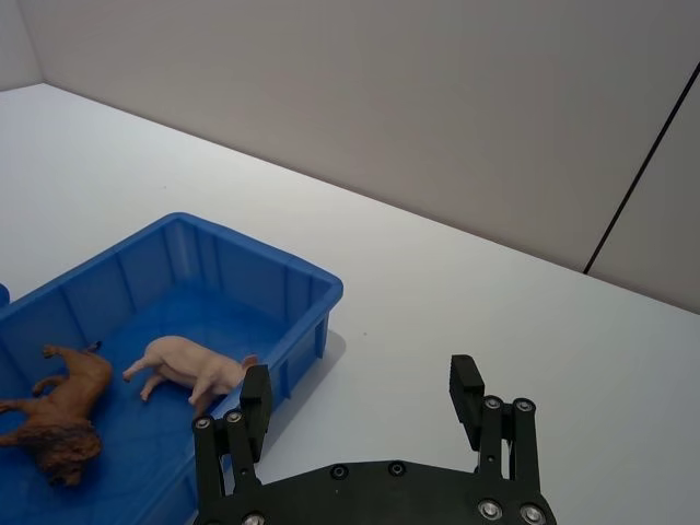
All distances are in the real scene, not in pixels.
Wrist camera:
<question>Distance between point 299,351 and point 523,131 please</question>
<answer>12.8 in</answer>
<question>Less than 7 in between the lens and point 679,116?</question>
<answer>No</answer>
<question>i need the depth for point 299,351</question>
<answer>12.4 in</answer>
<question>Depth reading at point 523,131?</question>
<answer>17.6 in</answer>
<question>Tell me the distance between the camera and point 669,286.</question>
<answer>17.8 in</answer>
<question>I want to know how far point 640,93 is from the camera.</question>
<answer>15.0 in</answer>
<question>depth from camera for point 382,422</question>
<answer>12.5 in</answer>
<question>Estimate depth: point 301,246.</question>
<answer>18.9 in</answer>
